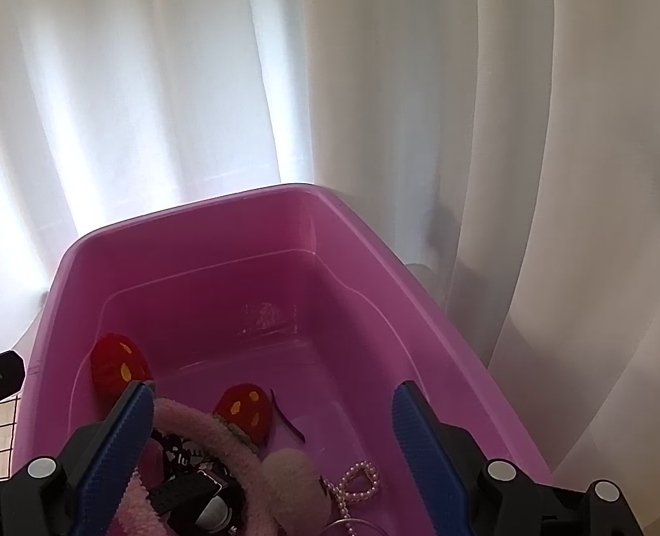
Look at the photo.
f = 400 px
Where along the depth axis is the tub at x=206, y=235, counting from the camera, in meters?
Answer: It's about 0.351 m away.
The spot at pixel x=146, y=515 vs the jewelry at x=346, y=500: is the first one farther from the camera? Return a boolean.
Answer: false
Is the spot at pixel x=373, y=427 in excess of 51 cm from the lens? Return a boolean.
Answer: false
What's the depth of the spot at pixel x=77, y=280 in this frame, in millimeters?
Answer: Depth: 288 mm.
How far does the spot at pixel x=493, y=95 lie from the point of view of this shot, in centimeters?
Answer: It's roughly 21.1 cm from the lens.
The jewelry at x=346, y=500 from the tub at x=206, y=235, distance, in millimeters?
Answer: Around 266 mm.
